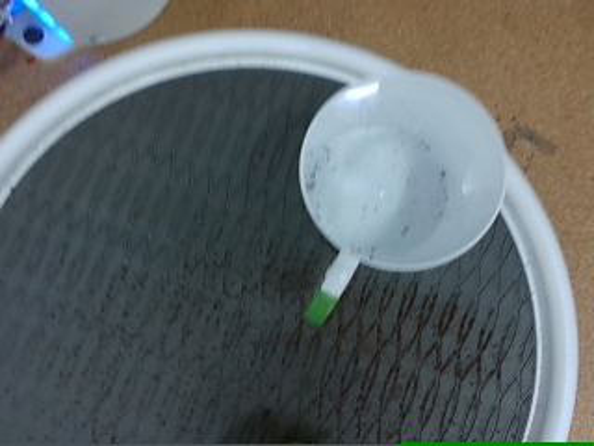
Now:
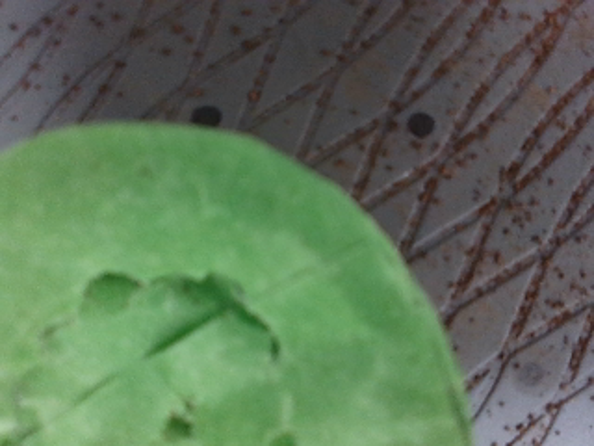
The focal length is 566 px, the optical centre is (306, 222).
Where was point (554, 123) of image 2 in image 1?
[366, 381]
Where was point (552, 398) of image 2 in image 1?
out of view
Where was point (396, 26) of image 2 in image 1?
[312, 369]
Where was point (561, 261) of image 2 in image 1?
[383, 421]
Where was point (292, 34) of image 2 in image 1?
[284, 382]
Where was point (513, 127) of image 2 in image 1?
[355, 386]
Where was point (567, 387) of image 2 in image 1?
out of view
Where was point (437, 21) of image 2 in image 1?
[323, 364]
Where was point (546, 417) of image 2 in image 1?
out of view
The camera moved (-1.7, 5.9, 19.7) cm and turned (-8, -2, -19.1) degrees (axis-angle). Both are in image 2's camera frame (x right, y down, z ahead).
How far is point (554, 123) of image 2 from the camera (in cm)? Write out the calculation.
In image 1: (366, 381)
Lens distortion: small
Corrected for the turn = (366, 381) rotated by (8, 2, 19.1) degrees = (343, 314)
Disparity in x = 343 - 554 = -211 px
Pixels from centre = 343 - 306 = 37 px
Depth = (focal length × move right - pixels from centre × move ahead) / disparity = (566 × (-1.7) - 37 × 19.7) / (-211) = (-962.2 - 728.9) / (-211) = -1691.1 / (-211) = 8.0 cm
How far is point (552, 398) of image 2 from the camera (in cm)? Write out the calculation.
In image 1: out of view, so can't triangulate
Estimated depth ≈ 8.2 cm
